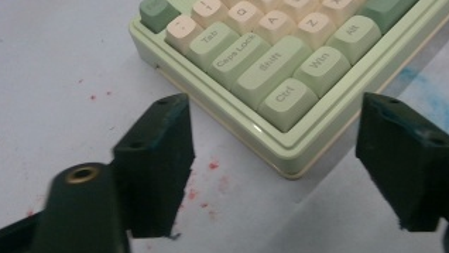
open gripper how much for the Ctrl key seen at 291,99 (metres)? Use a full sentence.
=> The width of the Ctrl key seen at 291,99 is 0.022 metres.
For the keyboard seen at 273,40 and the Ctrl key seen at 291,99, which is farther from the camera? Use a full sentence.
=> Comparing the keyboard seen at 273,40 with the Ctrl key seen at 291,99, the object at greater depth is the keyboard.
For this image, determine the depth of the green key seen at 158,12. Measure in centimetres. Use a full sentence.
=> Relative to the camera, the green key seen at 158,12 sits at a depth of 17.4 centimetres.
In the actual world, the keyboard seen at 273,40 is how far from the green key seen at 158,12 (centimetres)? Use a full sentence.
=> From the keyboard seen at 273,40 to the green key seen at 158,12 it is 7.1 centimetres.
